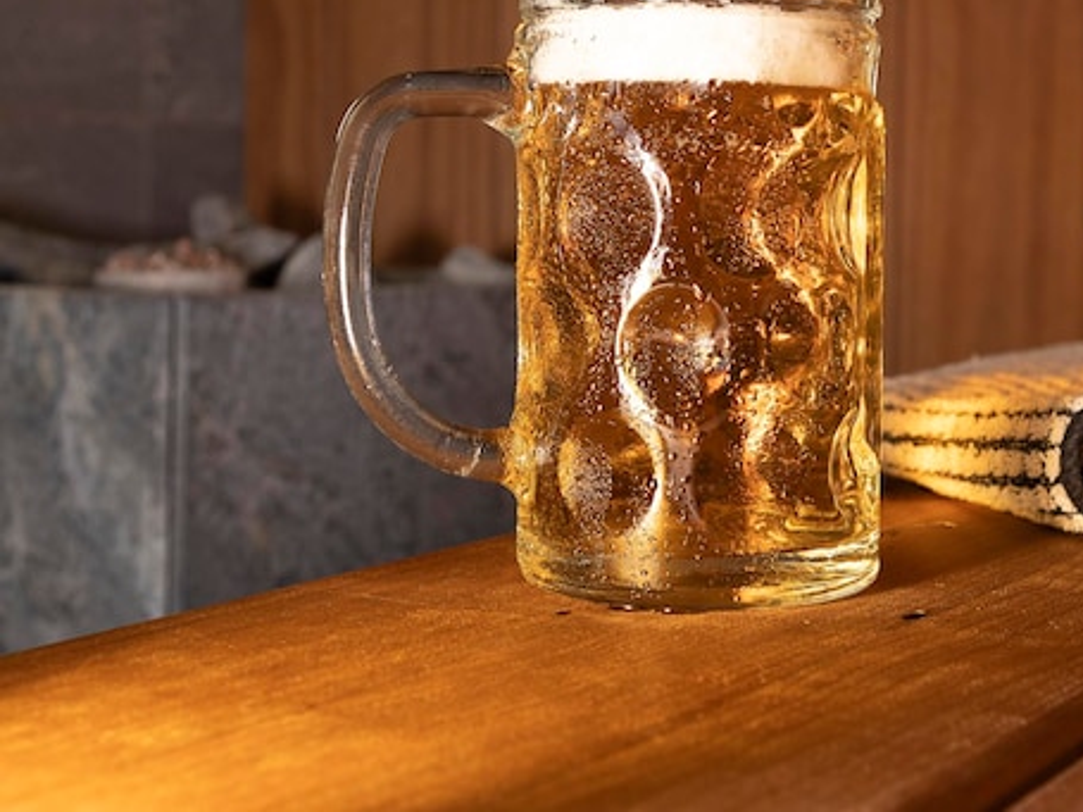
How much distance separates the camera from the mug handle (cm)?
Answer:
The camera is 74.1 cm from the mug handle.
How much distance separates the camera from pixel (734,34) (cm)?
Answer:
The camera is 71.8 cm from pixel (734,34).
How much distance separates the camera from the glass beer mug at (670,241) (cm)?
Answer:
The camera is 71.7 cm from the glass beer mug at (670,241).
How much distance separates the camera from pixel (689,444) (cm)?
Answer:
The camera is 71.5 cm from pixel (689,444).
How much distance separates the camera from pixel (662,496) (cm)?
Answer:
The camera is 71.4 cm from pixel (662,496).
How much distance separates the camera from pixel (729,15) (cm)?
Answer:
The camera is 71.8 cm from pixel (729,15).
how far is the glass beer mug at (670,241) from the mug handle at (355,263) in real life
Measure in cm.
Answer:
Around 9.0 cm.
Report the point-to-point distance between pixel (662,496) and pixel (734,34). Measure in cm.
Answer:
~12.3 cm
